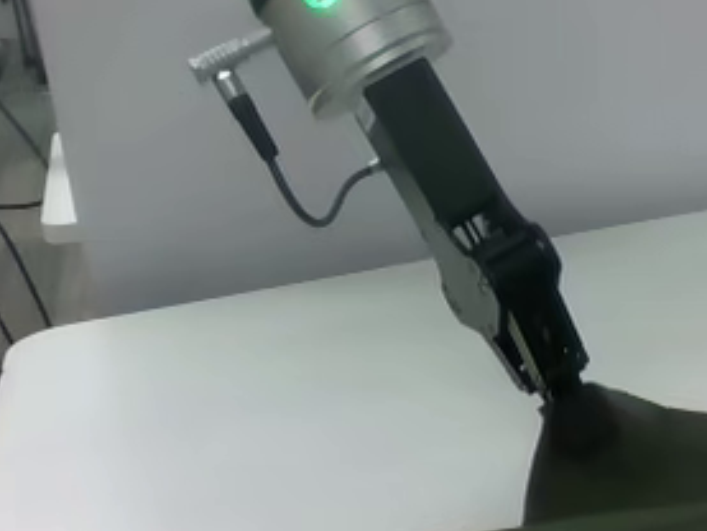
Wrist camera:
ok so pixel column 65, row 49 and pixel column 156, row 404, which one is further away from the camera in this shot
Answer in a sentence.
Pixel column 65, row 49 is the more distant one.
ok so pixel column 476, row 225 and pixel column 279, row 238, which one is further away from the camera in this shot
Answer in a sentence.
Pixel column 279, row 238 is the more distant one.
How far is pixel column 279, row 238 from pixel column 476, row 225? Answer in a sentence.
My estimate is 34.1 cm.
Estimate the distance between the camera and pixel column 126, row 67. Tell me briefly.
Around 81.7 cm.
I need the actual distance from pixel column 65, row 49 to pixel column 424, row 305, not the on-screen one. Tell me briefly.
Looks like 23.2 cm.
